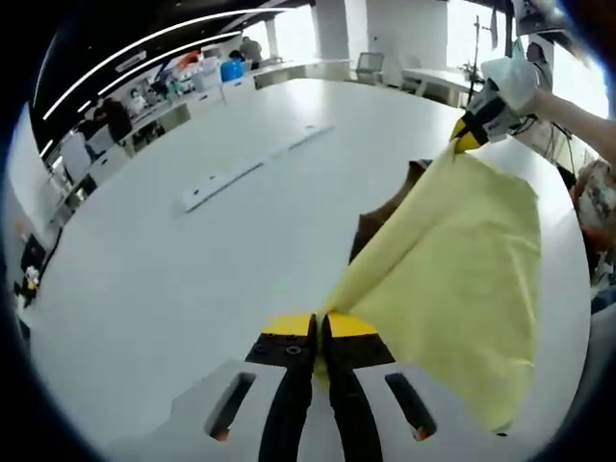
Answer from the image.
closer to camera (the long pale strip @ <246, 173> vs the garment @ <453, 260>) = the garment
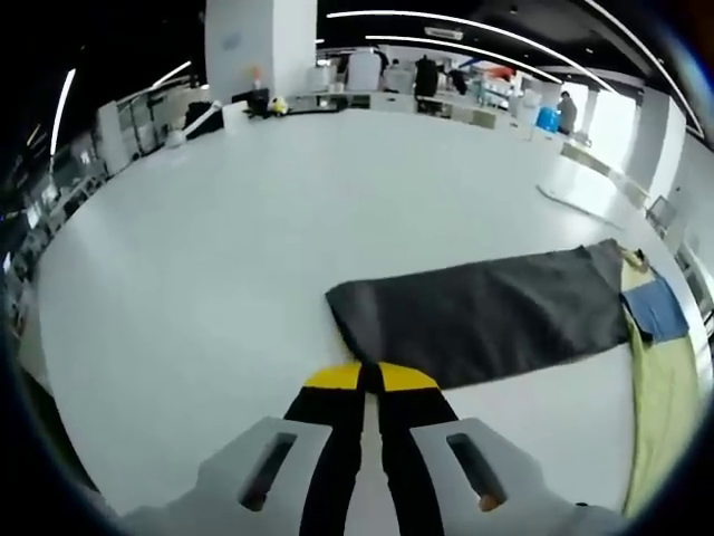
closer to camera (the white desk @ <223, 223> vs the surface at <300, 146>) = the white desk @ <223, 223>
